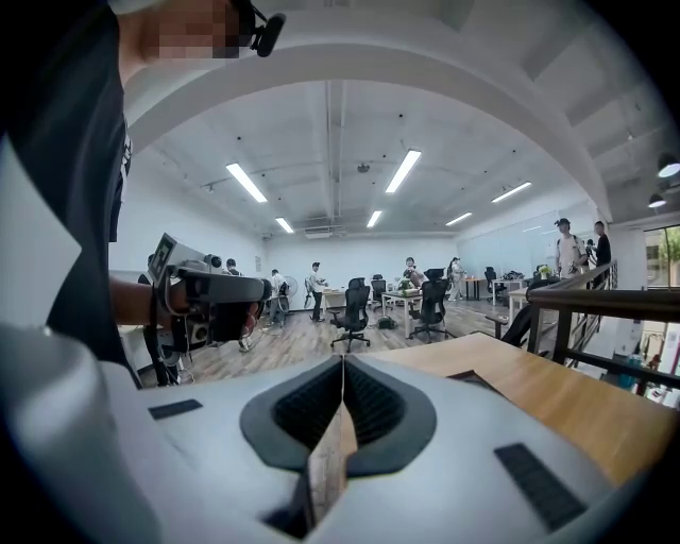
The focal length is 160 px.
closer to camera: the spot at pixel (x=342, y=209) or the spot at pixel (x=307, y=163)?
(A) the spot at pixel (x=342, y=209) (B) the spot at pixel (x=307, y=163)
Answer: (B)
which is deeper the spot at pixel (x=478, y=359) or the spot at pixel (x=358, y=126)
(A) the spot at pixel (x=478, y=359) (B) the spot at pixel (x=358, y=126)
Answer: (B)
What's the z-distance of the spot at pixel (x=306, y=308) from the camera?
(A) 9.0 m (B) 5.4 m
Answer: (B)
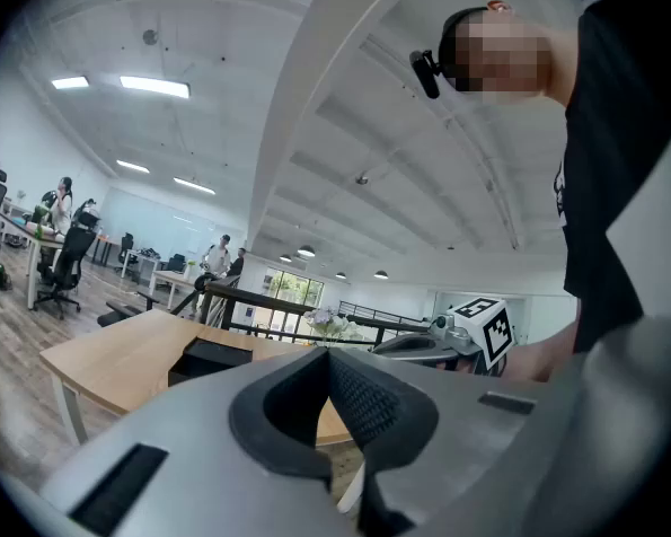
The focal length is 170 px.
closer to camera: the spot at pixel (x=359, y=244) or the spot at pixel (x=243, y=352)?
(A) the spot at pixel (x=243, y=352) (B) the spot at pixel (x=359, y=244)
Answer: (A)
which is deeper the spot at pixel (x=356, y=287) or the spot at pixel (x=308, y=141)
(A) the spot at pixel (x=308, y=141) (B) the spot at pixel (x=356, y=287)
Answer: (B)
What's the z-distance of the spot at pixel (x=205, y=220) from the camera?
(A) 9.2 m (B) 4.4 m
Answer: (B)
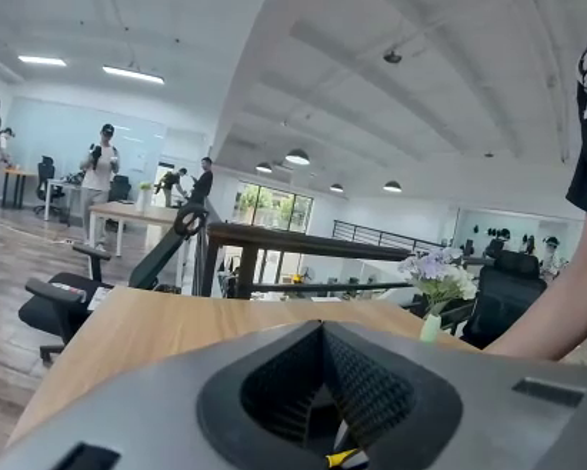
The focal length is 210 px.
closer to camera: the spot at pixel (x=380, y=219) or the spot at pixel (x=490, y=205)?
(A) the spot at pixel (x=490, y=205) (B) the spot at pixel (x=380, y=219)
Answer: (A)
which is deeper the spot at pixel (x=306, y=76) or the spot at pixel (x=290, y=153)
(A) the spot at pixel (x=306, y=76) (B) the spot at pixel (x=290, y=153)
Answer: (B)
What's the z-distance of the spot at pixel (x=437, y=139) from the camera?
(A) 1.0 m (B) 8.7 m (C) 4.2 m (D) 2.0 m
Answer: (C)
